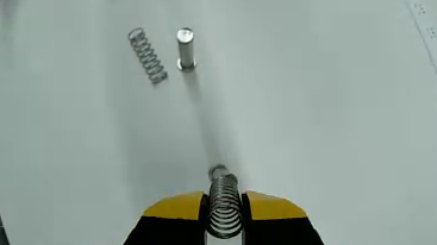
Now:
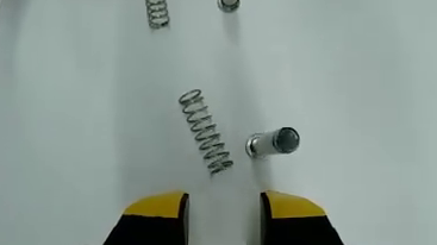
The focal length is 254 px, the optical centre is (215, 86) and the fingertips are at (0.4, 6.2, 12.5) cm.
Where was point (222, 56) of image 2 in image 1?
[159, 9]
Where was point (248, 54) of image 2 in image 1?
[177, 4]
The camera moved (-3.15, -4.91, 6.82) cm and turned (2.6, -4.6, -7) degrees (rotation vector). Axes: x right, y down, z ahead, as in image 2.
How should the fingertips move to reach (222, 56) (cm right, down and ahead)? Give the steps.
Match in image 1: (159, 9)
Lens distortion: too large to triangulate
Estimated depth ≈ 17.1 cm
Right of the camera = (x - centre x) · depth / focal length = (222 - 215) · 17.1 / 254 = 0.5 cm
Down from the camera = (y - centre y) · depth / focal length = (56 - 86) · 17.1 / 254 = -2.0 cm
From the fingertips = (right, down, depth) - fingertips = (0.5, -2.0, 17.1) - (0.4, 6.2, 12.5) = (0.1, -8.2, 4.6) cm
Would closing now pinch that exact spot? no
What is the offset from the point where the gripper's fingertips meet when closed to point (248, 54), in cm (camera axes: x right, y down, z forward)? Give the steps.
Match in image 1: (177, 4)
Lens distortion: small
With the camera's turn undone = (177, 4) rotated by (-2.6, 4.6, 7) degrees = (207, 14)
Shift in x = 207 - 248 = -41 px
Pixels from centre = 207 - 215 = -8 px
Depth = (focal length · move right - pixels from centre · move ahead) / shift = (254 · (-3.15) - (-8) · 6.82) / (-41) = (-800.1 - (-54.56)) / (-41) = -745.54 / (-41) = 18.2 cm
Right of the camera = (x - centre x) · depth / focal length = (248 - 215) · 18.2 / 254 = 2.4 cm
Down from the camera = (y - centre y) · depth / focal length = (54 - 86) · 18.2 / 254 = -2.3 cm
From the fingertips = (right, down, depth) - fingertips = (2.4, -2.3, 18.2) - (0.4, 6.2, 12.5) = (2.0, -8.5, 5.7) cm
Would closing now pinch that exact spot? no
